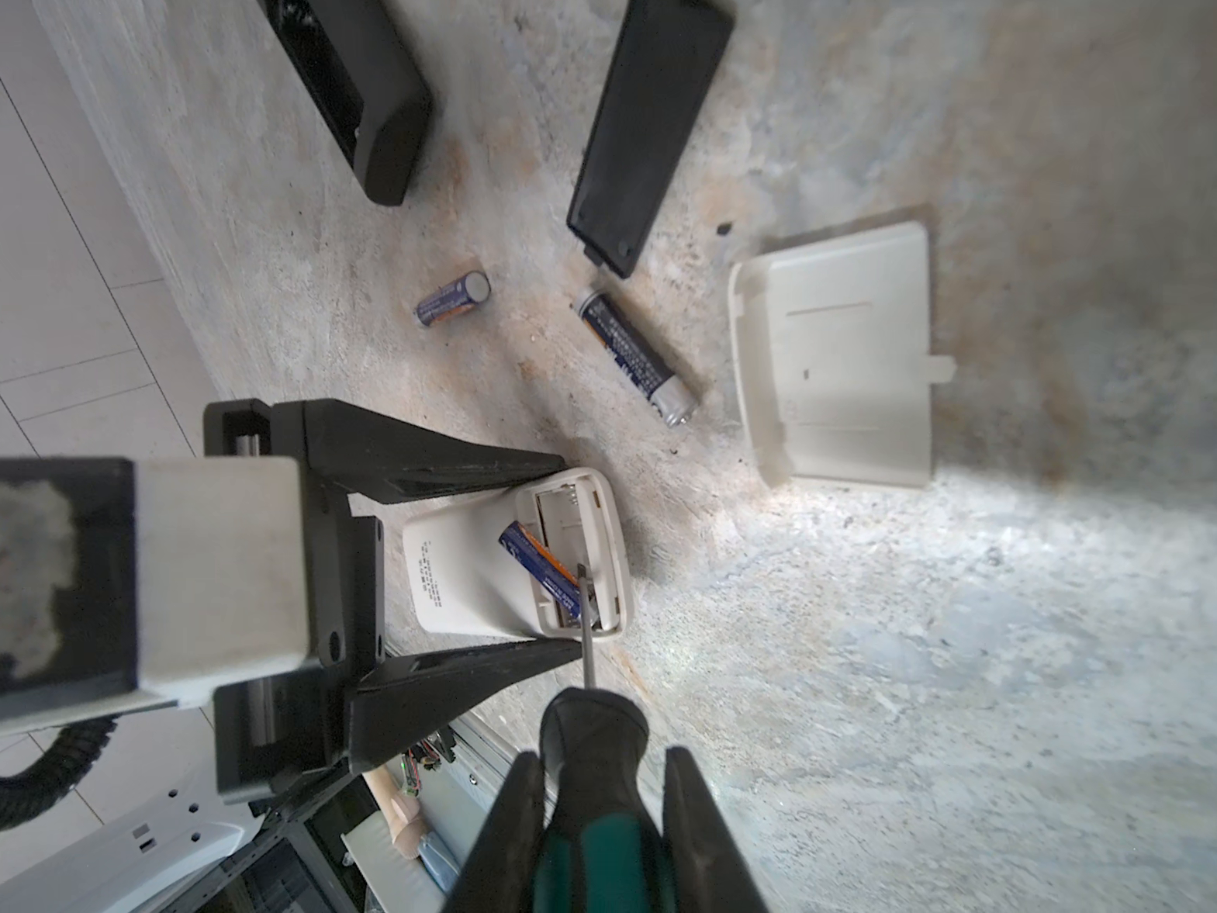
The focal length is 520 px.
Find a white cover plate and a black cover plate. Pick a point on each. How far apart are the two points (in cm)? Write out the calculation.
White cover plate: pixel (835, 353), depth ≈ 10.8 cm
Black cover plate: pixel (651, 119), depth ≈ 11.4 cm
Offset across the image ≈ 6.2 cm
Depth offset = 11.4 - 10.8 = 0.6 cm
Straight-line distance = √(offset across the image² + depth offset²) = √(6.2² + 0.6²) = 6.2 cm
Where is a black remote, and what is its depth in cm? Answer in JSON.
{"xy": [356, 80], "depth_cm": 15.4}
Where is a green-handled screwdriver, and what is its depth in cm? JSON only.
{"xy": [599, 853], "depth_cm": 6.5}
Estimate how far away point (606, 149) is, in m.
0.125
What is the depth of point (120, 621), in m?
0.068
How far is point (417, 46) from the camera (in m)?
0.156
